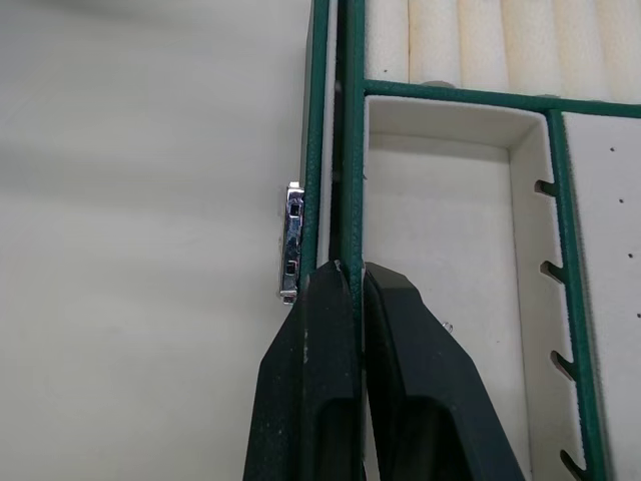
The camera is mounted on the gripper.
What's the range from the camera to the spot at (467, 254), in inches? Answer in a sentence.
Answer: From the viewpoint of this photo, the spot at (467, 254) is 4.7in away.
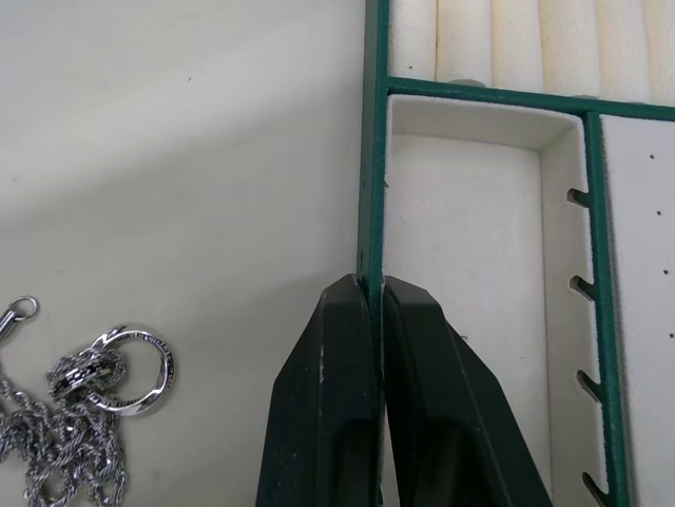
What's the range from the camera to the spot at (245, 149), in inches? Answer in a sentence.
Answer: From the viewpoint of this photo, the spot at (245, 149) is 4.7in away.
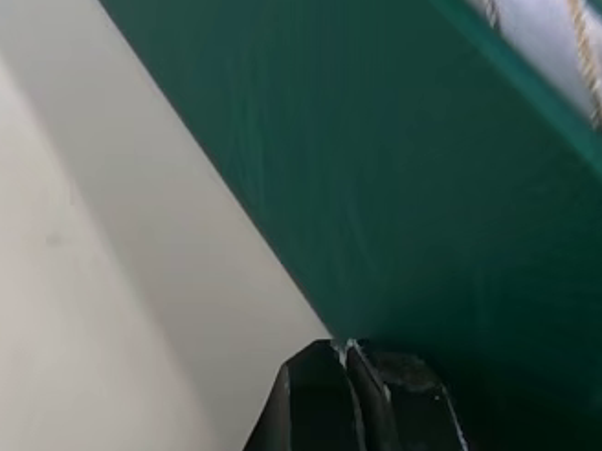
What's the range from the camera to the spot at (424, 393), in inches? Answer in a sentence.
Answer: From the viewpoint of this photo, the spot at (424, 393) is 2.8in away.
